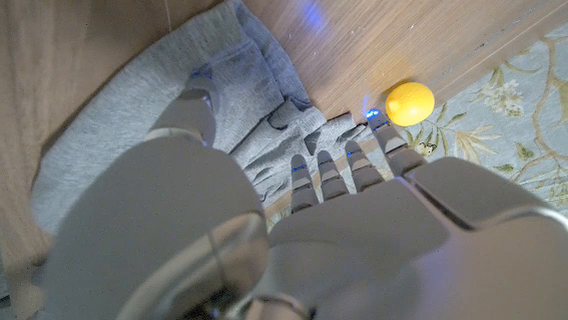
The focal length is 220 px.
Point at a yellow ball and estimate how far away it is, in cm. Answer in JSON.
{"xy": [410, 99], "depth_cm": 30.4}
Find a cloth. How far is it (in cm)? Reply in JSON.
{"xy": [222, 53], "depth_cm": 12.5}
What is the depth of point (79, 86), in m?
0.114
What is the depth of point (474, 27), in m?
0.281
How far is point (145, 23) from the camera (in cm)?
10.4
